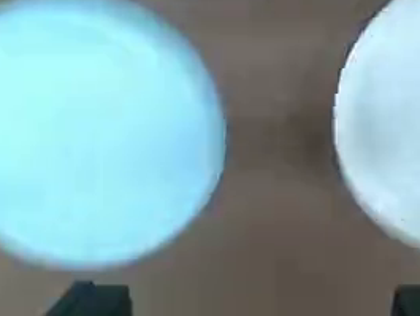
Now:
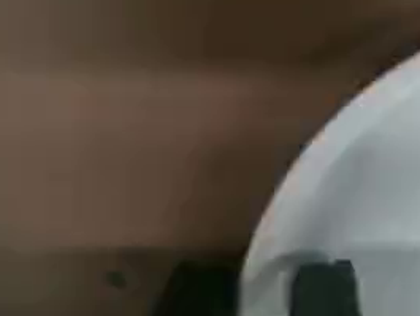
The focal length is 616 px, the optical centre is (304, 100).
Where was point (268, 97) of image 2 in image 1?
[356, 25]
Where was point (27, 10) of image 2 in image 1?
out of view
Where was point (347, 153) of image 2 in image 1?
[392, 45]
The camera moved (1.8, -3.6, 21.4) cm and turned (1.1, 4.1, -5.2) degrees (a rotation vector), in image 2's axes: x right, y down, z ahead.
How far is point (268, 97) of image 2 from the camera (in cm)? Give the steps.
Match in image 1: (356, 25)
Lens distortion: small
Without the rotation = (356, 25) rotated by (-1.1, -4.1, 5.2) degrees = (318, 40)
Shift in y = 40 - 97 = -57 px
Pixels from centre = 40 - 100 = -60 px
Depth = (focal length * move down - pixels from centre * move ahead) / shift = (616 * (-3.6) - (-60) * 21.4) / (-57) = (-2217.6 - (-1284)) / (-57) = -933.6 / (-57) = 16.4 cm
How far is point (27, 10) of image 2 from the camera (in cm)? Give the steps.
Match in image 1: out of view, so can't triangulate
Depth by eye ≈ 15.4 cm
